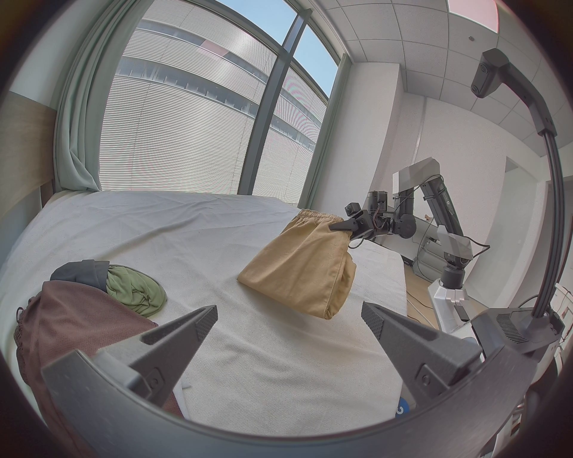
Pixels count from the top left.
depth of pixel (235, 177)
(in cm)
147
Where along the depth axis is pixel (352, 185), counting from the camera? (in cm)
200
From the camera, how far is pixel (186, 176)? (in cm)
107
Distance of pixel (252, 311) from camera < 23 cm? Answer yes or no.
no
